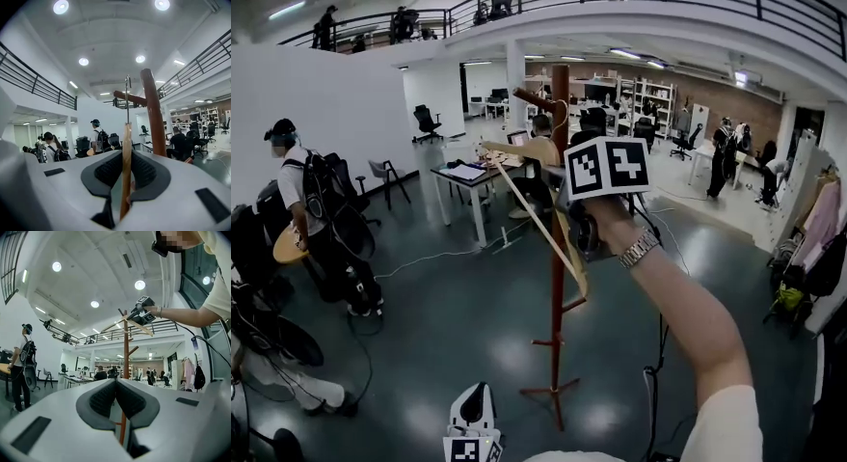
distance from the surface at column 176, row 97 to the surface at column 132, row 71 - 4.1 m
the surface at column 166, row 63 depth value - 3.6 m
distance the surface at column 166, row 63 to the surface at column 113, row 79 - 4.7 m
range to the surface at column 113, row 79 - 6.1 m
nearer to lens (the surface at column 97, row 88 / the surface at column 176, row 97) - the surface at column 176, row 97
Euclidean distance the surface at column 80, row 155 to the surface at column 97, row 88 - 6.7 m
